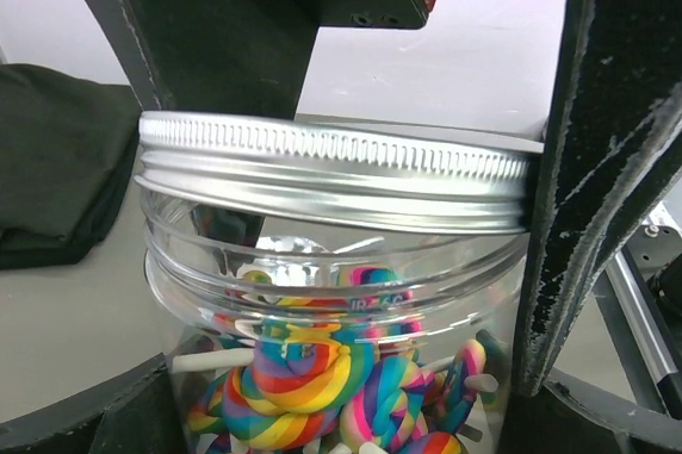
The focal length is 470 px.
For my lab report, what is the width of the metal lid at (304, 172), in inches? Answer in JSON.
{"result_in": 0.5}
Straight-line distance, the metal lid at (304, 172) to the candy-filled jar at (339, 354), in inches? Answer in JSON.
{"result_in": 1.4}
Please estimate the real-world length of the metal lid at (304, 172), taking its longest visible dimension. Measure in inches. Answer in JSON.
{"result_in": 2.4}
